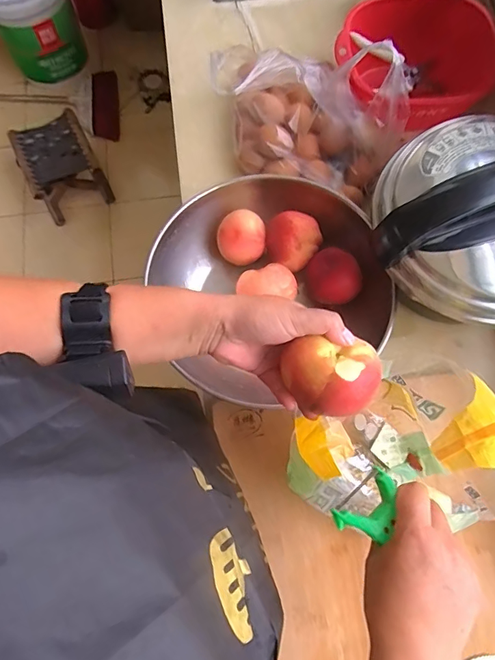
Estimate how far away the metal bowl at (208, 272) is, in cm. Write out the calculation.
Endpoints: (144, 283), (392, 283)
True size ≈ 32.8 cm
Size in pixels = 392 − 144 = 248 px
Focal length ≈ 440 px
Distance = focal length × true size / size in pixels = 440 × 32.8 / 248 = 58.2 cm
